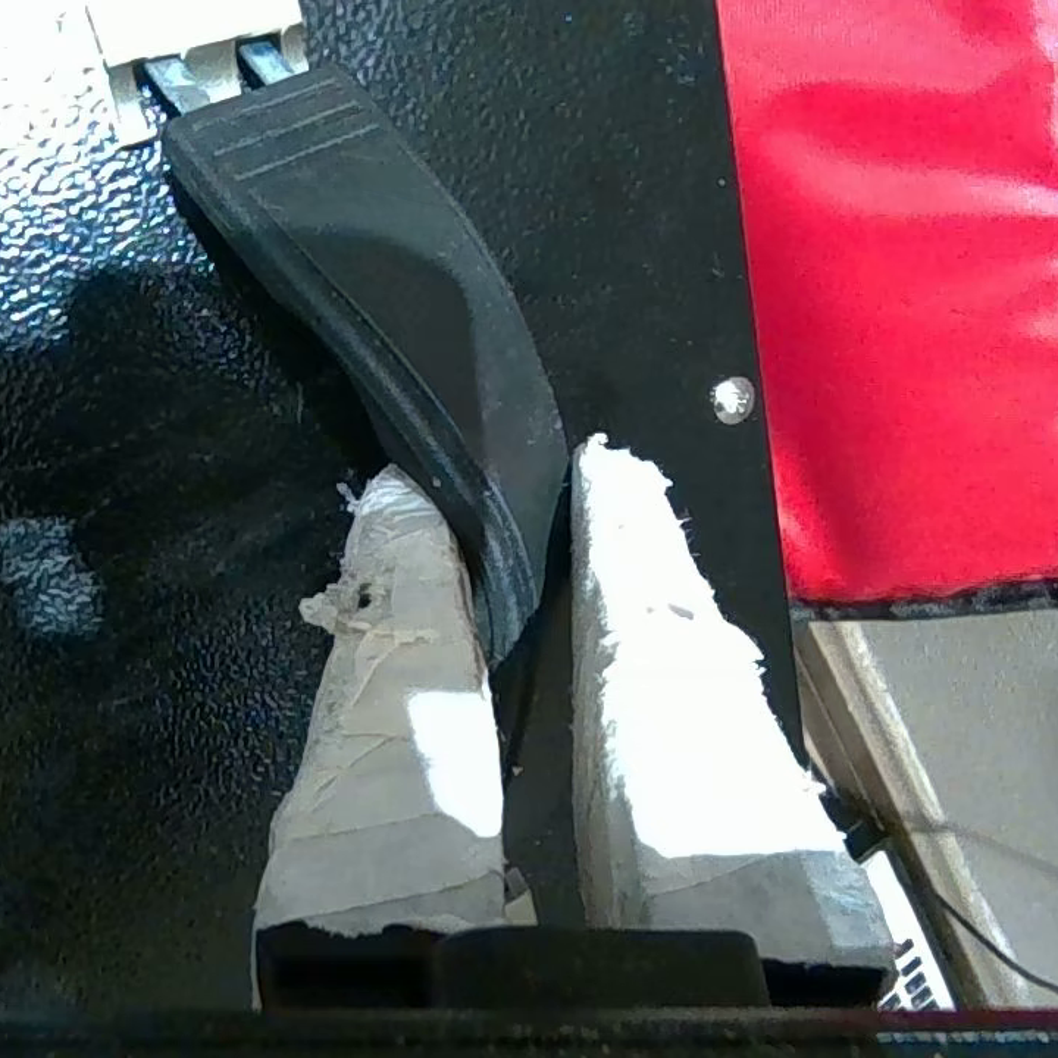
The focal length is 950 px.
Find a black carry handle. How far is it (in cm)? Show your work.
Location: (303, 174)
Edges: (252, 92), (547, 545)
Size in the image = √((547 - 252)² + (545 - 92)²) = 541 px
Real size ≈ 6.4 cm
Depth = focal length × real size / size in the image = 950 × 6.4 / 541 = 11.2 cm
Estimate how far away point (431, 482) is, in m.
0.111
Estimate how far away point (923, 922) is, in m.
0.548
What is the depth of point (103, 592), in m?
0.128
